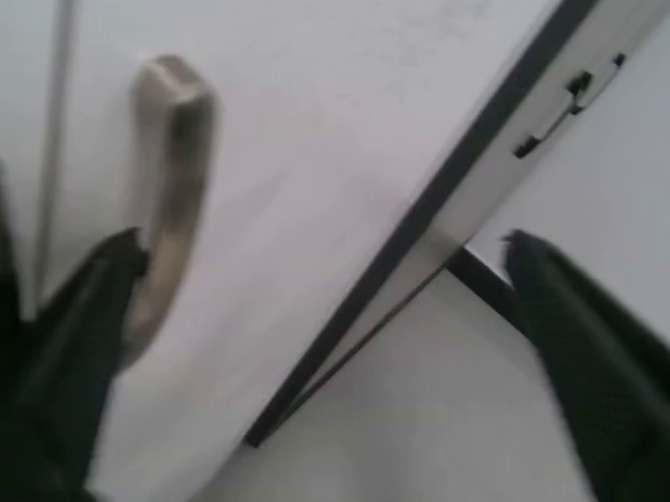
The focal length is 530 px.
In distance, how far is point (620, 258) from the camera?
113.4cm

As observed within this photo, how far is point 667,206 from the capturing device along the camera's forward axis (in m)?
1.057

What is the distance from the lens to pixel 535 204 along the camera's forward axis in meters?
1.154

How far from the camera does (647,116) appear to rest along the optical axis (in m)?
1.010

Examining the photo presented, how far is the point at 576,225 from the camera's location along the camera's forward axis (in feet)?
3.752

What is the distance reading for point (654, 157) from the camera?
3.389ft

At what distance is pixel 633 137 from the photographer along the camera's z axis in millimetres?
1035

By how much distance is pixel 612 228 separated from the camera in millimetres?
1118

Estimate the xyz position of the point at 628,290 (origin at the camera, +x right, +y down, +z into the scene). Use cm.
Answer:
(59.9, 8.3, 114.7)

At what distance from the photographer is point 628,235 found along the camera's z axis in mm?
1109

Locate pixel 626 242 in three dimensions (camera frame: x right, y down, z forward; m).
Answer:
(0.578, -0.017, 1.115)
